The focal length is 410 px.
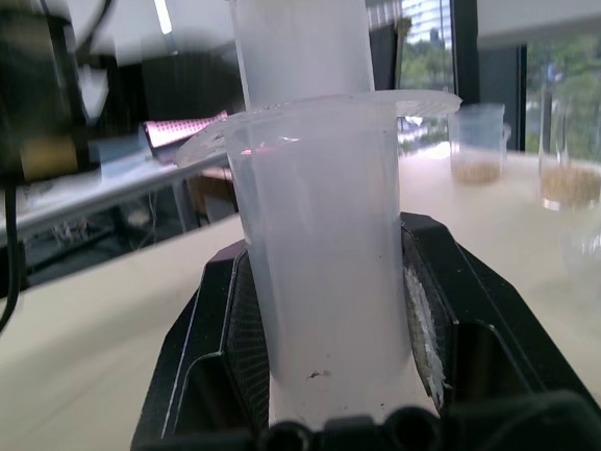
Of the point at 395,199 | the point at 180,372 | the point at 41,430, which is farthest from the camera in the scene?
the point at 41,430

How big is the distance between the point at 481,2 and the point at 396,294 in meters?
0.926

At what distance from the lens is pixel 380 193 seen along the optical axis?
77 millimetres

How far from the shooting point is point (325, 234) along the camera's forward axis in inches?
2.97

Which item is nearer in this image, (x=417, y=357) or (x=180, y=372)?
(x=180, y=372)

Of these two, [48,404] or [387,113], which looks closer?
[387,113]

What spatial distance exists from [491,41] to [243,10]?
0.891 metres

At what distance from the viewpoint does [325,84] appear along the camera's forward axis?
78mm

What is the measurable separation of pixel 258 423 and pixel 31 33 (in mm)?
126

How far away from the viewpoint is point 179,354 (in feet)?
0.203

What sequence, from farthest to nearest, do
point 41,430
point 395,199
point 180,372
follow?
point 41,430 > point 395,199 > point 180,372

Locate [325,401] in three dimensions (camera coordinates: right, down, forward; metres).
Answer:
(0.005, 0.037, 0.085)

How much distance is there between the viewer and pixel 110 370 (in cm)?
30.6

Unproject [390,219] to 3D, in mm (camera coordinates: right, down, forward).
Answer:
(17, -1, 80)

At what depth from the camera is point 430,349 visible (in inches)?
2.76

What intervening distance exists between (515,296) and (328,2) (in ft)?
0.197

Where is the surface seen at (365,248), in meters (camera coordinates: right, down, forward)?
(0.012, 0.004, 0.077)

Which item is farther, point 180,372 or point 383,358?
point 383,358

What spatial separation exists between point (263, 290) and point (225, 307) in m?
0.014

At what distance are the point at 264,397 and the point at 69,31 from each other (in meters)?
0.126

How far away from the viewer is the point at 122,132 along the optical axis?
0.150 meters

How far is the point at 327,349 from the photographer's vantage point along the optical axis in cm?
8.0

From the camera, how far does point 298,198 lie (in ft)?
0.246
